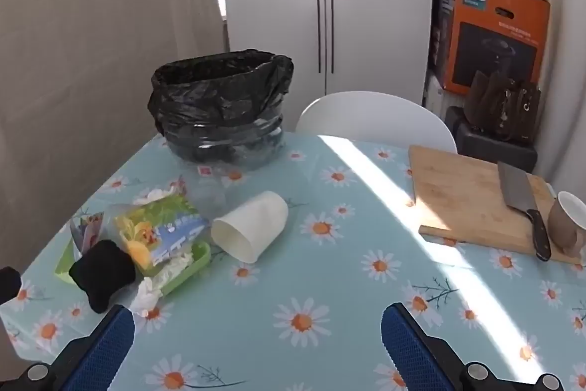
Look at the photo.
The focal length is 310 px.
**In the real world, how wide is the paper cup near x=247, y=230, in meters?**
about 0.063 m

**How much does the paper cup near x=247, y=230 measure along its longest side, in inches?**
about 4.1 in

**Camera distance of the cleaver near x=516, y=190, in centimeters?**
about 42.9 cm

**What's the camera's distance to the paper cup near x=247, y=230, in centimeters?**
about 36.9 cm

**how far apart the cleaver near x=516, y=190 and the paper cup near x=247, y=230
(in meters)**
about 0.525 m

